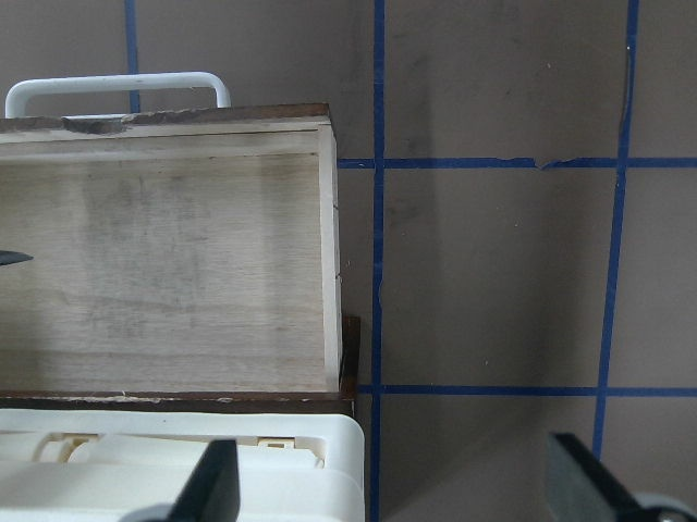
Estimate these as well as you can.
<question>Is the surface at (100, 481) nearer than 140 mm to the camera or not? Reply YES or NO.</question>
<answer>NO.</answer>
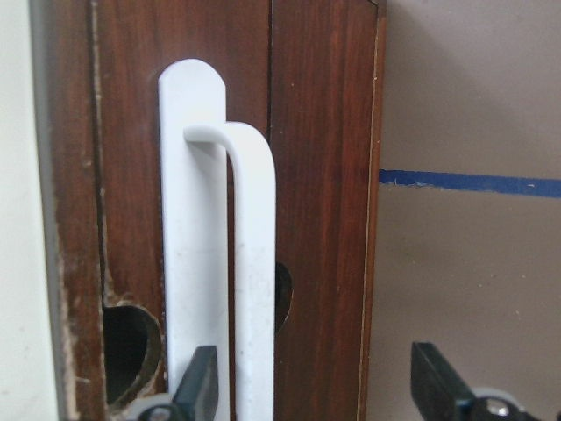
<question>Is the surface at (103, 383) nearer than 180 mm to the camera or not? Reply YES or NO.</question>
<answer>YES.</answer>
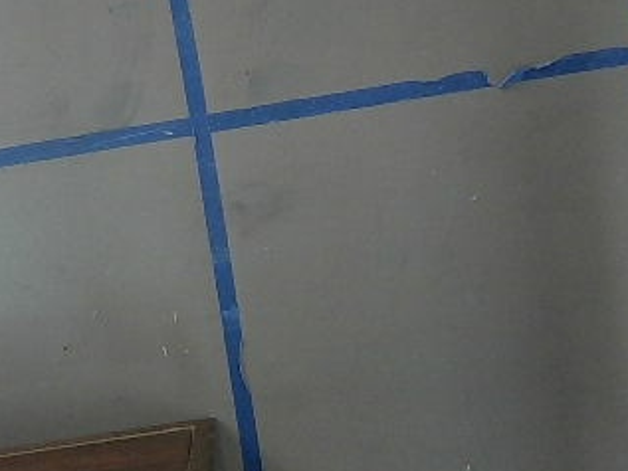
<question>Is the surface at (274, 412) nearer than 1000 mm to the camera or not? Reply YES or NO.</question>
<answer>YES.</answer>
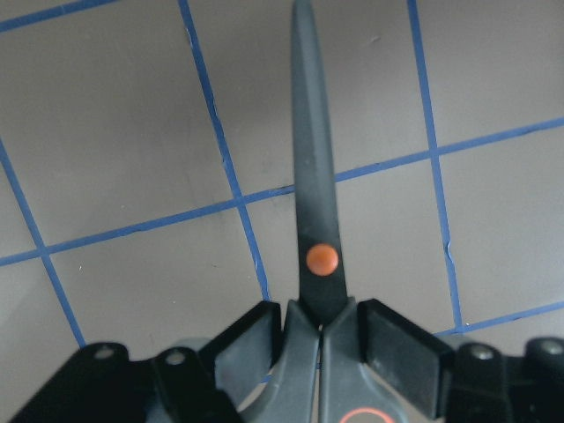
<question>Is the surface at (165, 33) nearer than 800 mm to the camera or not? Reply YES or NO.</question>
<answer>YES.</answer>
